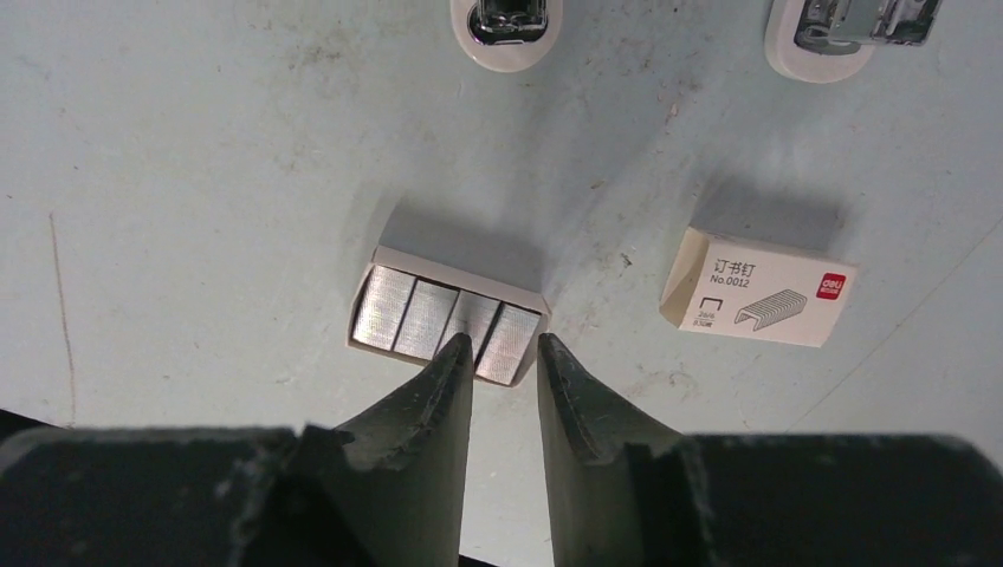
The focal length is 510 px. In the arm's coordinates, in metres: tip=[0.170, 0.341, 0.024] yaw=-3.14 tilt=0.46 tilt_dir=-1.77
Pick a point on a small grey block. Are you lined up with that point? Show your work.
Small grey block: at (388, 286)
Where the gripper would land: (500, 328)
Error right in the picture ≈ -0.032 m
Error up in the picture ≈ 0.017 m
Picture right, in the arm's axes = (cos(yaw), sin(yaw)) = (cos(-3.14), sin(-3.14)) = (-1.000, -0.002)
Picture up, in the arm's axes = (-sin(yaw), cos(yaw)) = (0.002, -1.000)
Move = error right × picture right + error up × picture up = -0.032 × (-1.000, -0.002) + 0.017 × (0.002, -1.000) = (0.032, -0.017) m
Goal = tip + move = (0.170, 0.341) + (0.032, -0.017) = (0.202, 0.324) m
Length of the move = √(0.032² + (-0.017)²) = 0.036 m
Lined up (within 0.02 m)? 0.036 ≥ 0.02, so no
